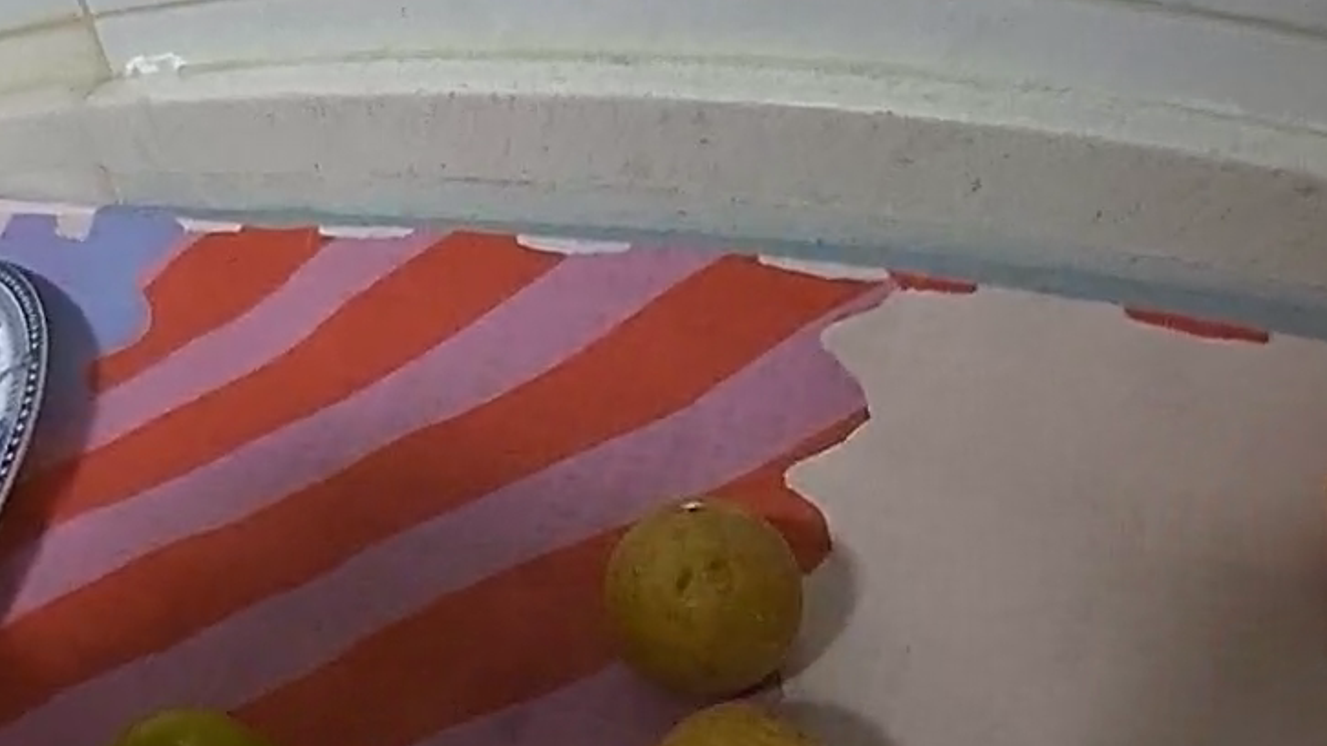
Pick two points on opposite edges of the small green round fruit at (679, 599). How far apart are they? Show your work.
True span ≈ 2.7 cm
Edges: (605, 599), (801, 599)
Apparent span = 801 − 605 = 196 px
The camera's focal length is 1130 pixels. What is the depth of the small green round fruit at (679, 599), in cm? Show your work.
Depth = focal length × true span ÷ apparent span = 1130 × 2.7 ÷ 196 = 15.6 cm
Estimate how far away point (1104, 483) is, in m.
0.17
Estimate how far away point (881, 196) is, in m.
0.20
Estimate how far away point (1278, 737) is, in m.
0.15
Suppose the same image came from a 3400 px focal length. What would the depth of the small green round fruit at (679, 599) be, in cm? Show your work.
Depth = focal length × true span ÷ apparent span = 3400 × 2.7 ÷ 196 = 46.8 cm
